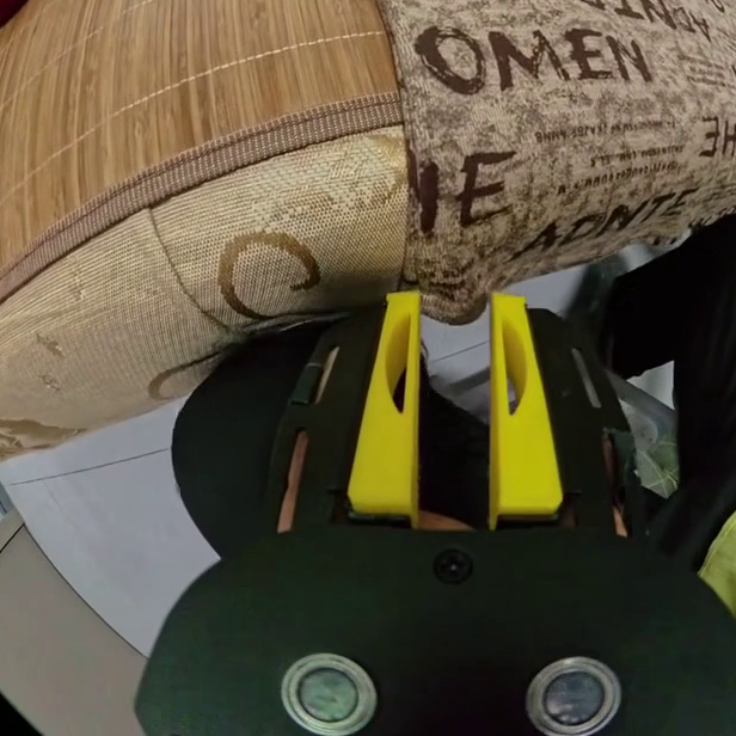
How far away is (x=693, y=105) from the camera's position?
14.9 cm

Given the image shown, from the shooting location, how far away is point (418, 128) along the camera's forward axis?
0.154m

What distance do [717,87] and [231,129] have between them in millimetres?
481

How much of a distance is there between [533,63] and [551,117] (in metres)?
0.045

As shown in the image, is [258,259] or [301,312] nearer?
[258,259]

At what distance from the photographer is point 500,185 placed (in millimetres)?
176

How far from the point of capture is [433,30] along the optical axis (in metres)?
0.140

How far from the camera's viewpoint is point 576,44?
14.2 centimetres

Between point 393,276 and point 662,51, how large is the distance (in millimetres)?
348

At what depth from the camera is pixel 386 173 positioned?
175mm

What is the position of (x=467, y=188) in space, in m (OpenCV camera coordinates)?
(0.055, -0.105, 0.173)

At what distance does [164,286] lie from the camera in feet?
0.620

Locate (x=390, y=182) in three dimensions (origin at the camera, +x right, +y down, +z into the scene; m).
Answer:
(0.009, -0.106, 0.177)

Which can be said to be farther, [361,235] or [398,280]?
[398,280]

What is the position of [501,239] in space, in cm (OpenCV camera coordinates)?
(8.9, -8.7, 20.7)

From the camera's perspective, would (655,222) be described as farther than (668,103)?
Yes

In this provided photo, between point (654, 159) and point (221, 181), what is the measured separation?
0.336 metres

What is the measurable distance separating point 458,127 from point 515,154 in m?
0.042

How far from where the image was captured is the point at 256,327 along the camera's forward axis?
0.831 ft

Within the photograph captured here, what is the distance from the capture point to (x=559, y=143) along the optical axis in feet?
0.546

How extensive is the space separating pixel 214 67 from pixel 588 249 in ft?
1.144
